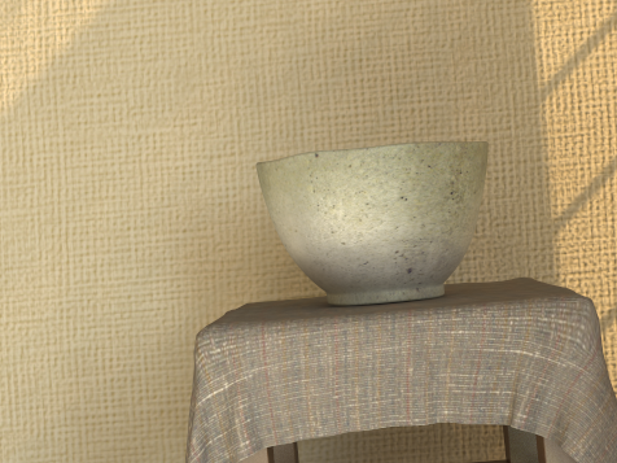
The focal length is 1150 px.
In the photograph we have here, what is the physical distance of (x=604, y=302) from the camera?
7.07 ft

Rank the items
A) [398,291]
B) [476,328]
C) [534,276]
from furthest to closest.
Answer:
[534,276] > [398,291] > [476,328]

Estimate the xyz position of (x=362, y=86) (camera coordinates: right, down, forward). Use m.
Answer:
(0.10, -0.28, 2.18)

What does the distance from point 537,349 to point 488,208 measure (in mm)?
699

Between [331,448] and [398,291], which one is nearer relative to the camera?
[398,291]

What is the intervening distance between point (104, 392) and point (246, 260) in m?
0.37

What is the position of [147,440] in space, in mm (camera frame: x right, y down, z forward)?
(-306, 395, 2202)

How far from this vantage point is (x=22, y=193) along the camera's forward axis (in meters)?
2.21

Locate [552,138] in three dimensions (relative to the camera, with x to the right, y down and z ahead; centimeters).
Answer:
(46, -18, 216)

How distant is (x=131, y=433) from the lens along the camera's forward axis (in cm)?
220

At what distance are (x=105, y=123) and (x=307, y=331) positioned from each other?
857mm

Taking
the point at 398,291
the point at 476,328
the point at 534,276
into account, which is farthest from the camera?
the point at 534,276

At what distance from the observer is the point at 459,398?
59.3 inches

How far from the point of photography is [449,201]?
5.37ft

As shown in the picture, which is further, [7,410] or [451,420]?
[7,410]

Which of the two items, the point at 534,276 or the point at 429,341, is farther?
the point at 534,276

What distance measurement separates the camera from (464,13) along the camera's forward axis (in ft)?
7.11

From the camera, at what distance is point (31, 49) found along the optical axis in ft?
7.26

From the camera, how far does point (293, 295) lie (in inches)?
86.0

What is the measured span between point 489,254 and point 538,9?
1.55 feet

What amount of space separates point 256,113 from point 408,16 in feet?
1.13

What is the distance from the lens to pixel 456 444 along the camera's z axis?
2.17 metres

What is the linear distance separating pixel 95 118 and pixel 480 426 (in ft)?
3.07
